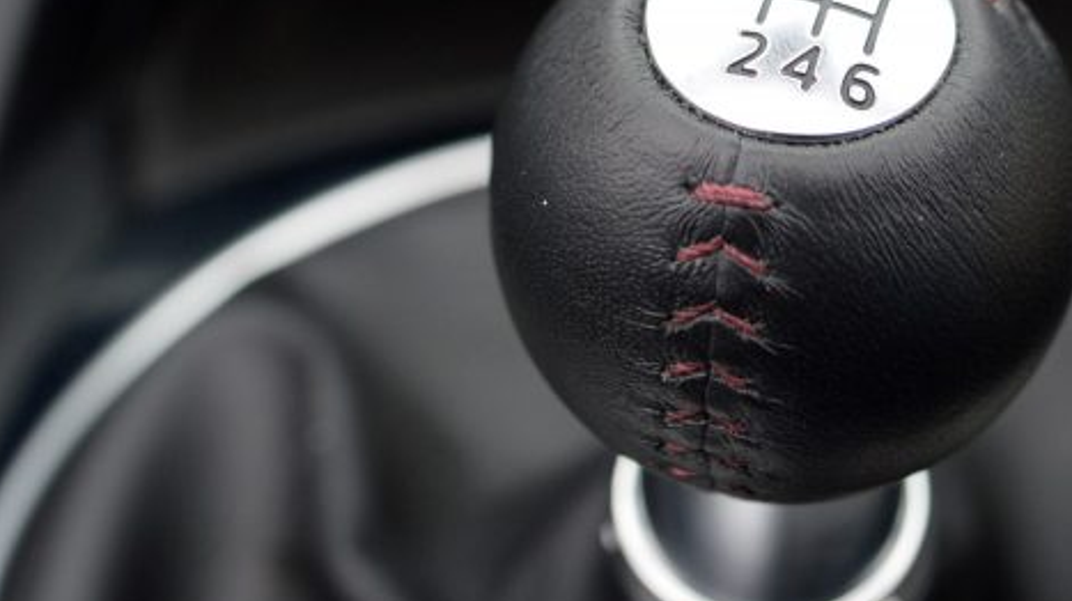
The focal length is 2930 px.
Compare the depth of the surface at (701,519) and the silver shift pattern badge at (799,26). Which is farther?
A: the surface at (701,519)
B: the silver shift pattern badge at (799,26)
A

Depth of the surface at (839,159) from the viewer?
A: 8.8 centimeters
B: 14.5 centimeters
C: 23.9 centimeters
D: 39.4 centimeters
C

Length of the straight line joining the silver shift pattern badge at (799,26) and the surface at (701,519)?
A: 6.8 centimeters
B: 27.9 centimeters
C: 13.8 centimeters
A

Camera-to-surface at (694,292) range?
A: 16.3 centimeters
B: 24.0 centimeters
B

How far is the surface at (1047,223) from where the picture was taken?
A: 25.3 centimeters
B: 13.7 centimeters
A

